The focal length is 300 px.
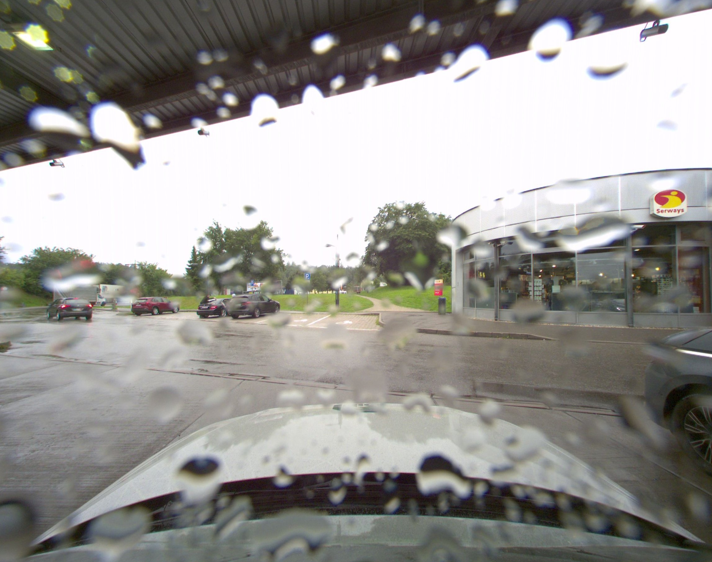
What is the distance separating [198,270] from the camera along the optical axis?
156 ft

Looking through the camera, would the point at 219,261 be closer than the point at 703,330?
No

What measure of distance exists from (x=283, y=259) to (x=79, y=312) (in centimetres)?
3604

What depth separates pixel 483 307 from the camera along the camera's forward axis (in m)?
14.9

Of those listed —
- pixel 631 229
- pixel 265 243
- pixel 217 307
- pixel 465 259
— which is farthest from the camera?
pixel 265 243

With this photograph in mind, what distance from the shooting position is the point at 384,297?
111 feet

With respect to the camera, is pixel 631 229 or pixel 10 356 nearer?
pixel 10 356

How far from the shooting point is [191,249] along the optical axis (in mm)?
47402

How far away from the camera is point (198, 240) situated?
2165 inches

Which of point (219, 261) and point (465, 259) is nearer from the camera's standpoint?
point (465, 259)

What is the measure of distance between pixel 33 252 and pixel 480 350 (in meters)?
79.2

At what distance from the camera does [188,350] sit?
27.2 ft

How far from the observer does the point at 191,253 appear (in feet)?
156

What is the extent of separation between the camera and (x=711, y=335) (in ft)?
8.18

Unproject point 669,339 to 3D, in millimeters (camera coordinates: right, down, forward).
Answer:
(2903, 534, 2807)

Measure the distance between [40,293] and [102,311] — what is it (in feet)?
97.2

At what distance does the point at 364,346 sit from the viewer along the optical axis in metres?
8.31

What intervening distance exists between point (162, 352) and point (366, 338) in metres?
5.84

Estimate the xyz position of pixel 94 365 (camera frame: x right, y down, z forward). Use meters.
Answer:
(-5.57, 1.78, 6.31)

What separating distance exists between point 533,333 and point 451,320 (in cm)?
462

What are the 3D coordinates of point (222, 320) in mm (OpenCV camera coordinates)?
(-8432, 2508, 18899)

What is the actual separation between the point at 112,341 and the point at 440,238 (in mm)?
39369

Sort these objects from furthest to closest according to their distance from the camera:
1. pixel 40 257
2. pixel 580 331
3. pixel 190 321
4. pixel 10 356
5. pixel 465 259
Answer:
pixel 40 257
pixel 190 321
pixel 465 259
pixel 580 331
pixel 10 356
